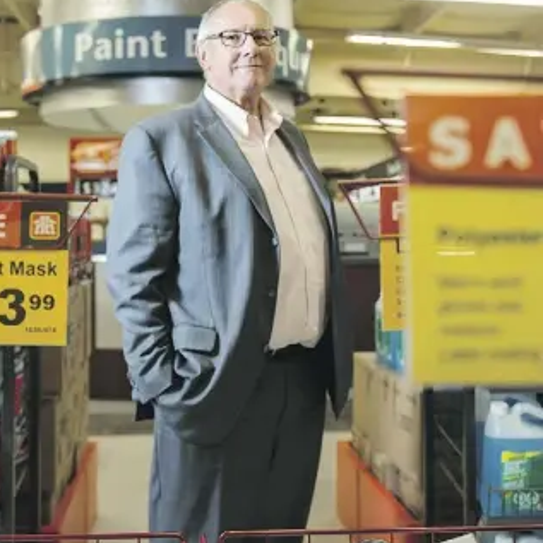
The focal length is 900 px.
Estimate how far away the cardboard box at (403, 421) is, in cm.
318.0
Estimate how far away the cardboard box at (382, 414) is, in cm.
354.7
